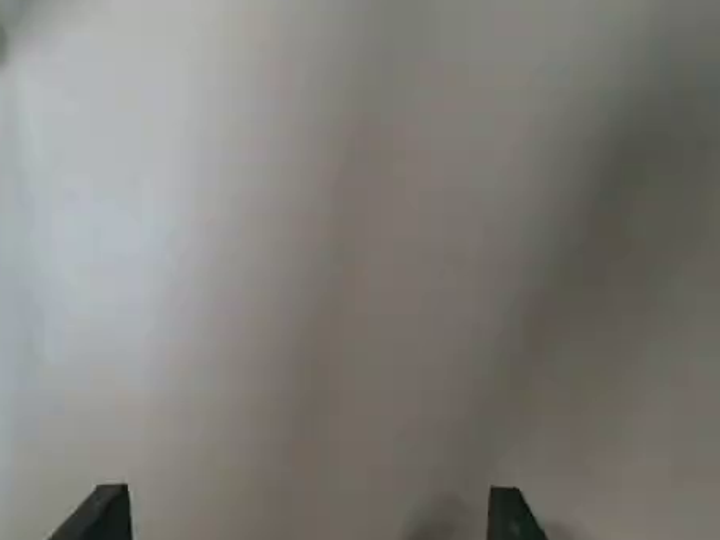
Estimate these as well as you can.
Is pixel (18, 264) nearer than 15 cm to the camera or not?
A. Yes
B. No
B

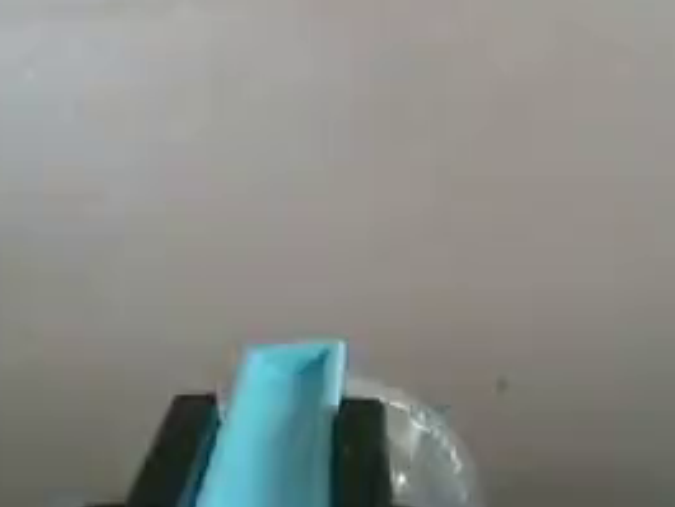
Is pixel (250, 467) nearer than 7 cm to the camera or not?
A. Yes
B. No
B

